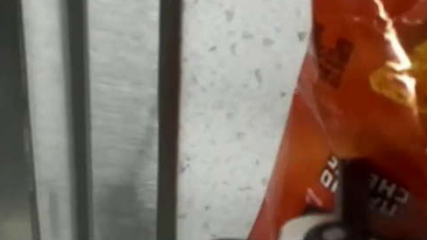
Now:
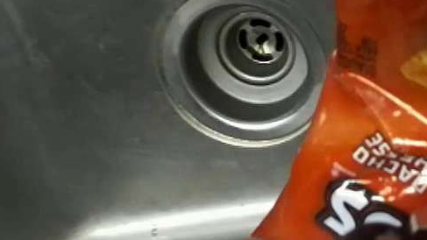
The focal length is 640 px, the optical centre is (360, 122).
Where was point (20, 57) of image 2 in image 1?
out of view
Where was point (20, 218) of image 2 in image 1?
out of view
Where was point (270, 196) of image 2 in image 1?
out of view
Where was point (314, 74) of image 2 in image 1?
out of view
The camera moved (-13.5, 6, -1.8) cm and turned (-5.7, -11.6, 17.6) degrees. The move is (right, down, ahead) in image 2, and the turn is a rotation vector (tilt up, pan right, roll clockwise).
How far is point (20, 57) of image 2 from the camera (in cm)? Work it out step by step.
Match in image 1: out of view, so can't triangulate
Depth by eye: about 42.5 cm
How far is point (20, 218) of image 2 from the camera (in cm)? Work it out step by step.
Match in image 1: out of view, so can't triangulate
Depth by eye: about 44.9 cm
